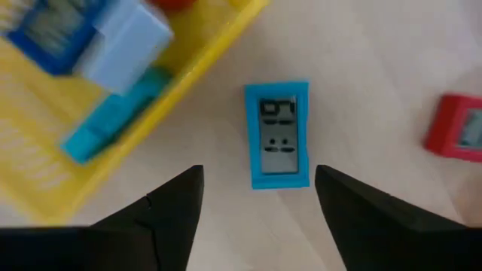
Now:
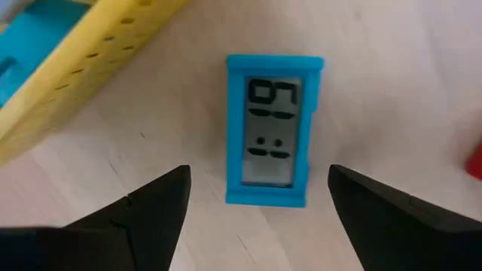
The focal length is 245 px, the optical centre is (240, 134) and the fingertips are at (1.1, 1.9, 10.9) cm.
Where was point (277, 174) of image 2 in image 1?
[286, 164]
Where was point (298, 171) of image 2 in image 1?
[301, 160]
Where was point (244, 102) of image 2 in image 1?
[258, 116]
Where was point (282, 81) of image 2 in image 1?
[282, 100]
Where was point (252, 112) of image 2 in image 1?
[265, 122]
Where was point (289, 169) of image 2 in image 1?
[295, 160]
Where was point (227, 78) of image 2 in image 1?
[245, 101]
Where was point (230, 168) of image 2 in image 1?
[253, 164]
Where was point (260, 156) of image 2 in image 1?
[273, 152]
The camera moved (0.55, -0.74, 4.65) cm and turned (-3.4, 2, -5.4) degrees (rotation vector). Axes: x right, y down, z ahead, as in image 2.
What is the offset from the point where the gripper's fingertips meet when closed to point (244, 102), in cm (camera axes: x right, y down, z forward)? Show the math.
Match in image 1: (258, 116)
Lens distortion: small
Without the rotation = (258, 116) rotated by (3.4, -2, 5.4) degrees = (252, 103)
Parallax in x = 252 − 244 = 8 px, too small to triangulate
Depth by eye ≈ 10.2 cm
Right of the camera = (x − centre x) × depth / focal length = (244 − 240) × 10.2 / 245 = 0.2 cm
Down from the camera = (y − centre y) × depth / focal length = (102 − 134) × 10.2 / 245 = -1.3 cm
From the fingertips = (right, down, depth) − fingertips = (0.2, -1.3, 10.2) − (1.1, 1.9, 10.9) = (-0.9, -3.2, -0.7) cm
Would closing now pinch that exact spot? no
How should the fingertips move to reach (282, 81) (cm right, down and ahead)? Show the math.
Match in image 1: (282, 100)
Lens distortion: small
Without the rotation = (282, 100) rotated by (3.4, -2, 5.4) degrees = (277, 89)
Parallax in y = 89 − 81 = 8 px, too small to triangulate
Depth by eye ≈ 9.9 cm
Right of the camera = (x − centre x) × depth / focal length = (282 − 240) × 9.9 / 245 = 1.7 cm
Down from the camera = (y − centre y) × depth / focal length = (81 − 134) × 9.9 / 245 = -2.1 cm
From the fingertips = (right, down, depth) − fingertips = (1.7, -2.1, 9.9) − (1.1, 1.9, 10.9) = (0.6, -4.0, -1.0) cm
Would closing now pinch that exact spot? no
